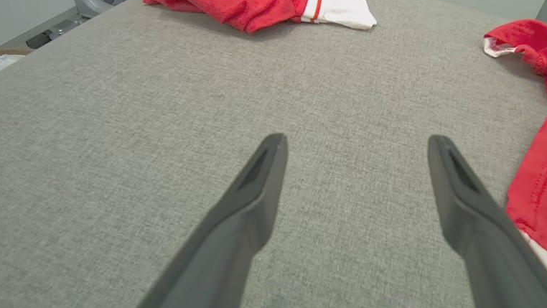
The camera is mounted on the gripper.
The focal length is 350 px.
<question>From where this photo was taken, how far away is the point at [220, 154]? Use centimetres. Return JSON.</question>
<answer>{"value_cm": 21.1}</answer>
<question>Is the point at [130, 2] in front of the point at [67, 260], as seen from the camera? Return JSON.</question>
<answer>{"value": false}</answer>
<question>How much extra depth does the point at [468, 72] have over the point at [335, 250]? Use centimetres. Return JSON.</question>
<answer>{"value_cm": 8.7}</answer>
